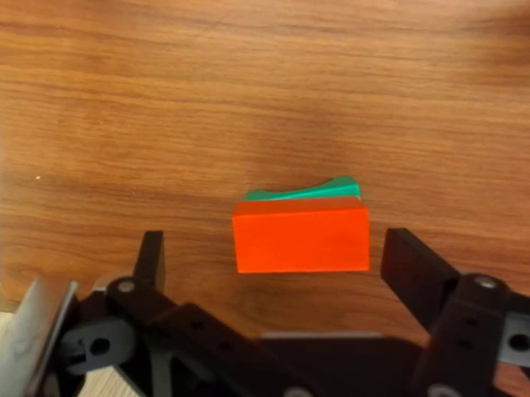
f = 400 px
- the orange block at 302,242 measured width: 0.036 metres.
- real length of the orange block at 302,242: 0.062 metres.
